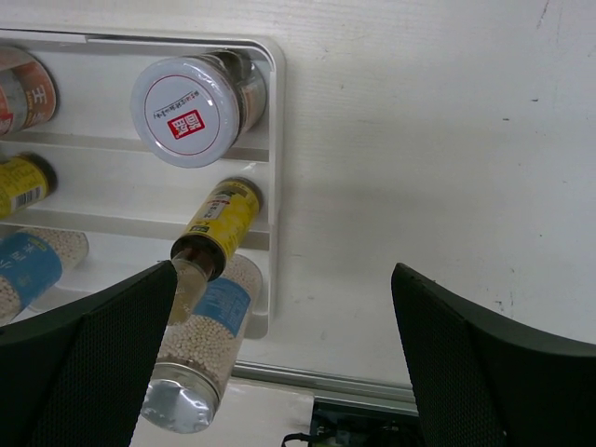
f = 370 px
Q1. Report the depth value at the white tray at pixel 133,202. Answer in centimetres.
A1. That's 34.6 centimetres.

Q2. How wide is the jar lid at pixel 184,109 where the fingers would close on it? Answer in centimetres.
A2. Roughly 6.2 centimetres.

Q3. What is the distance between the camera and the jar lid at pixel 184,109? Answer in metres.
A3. It's roughly 0.202 metres from the lens.

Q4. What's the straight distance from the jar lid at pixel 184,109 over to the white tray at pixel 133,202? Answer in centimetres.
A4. Around 17.7 centimetres.

